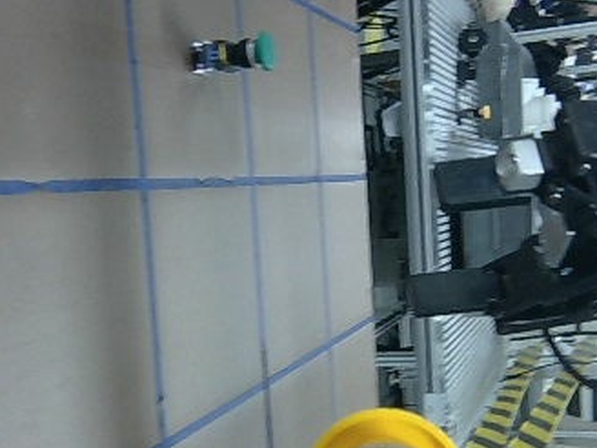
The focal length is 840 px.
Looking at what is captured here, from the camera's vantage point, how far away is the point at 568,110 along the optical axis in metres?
0.322

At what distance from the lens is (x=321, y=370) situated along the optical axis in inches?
46.70

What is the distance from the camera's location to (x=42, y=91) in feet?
2.108

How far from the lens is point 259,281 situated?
3.277 ft

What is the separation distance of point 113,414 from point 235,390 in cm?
24.0

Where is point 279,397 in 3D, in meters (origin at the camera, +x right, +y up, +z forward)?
(-0.024, -0.216, 1.036)

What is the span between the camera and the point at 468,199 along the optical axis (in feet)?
1.311

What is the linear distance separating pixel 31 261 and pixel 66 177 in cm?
7.9

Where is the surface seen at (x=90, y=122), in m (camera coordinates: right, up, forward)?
(-0.169, 0.081, 0.696)

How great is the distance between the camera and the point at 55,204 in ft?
2.120

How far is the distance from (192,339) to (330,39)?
2.062 ft

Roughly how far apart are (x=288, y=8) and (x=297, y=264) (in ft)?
1.109

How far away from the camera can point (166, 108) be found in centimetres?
81.6

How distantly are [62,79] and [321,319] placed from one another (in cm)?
62.3

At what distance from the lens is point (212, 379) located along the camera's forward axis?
868mm

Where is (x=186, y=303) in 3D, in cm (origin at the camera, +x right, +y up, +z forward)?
(-11.0, -7.8, 82.7)

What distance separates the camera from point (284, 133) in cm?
110.1

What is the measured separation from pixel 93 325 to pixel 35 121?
167 mm
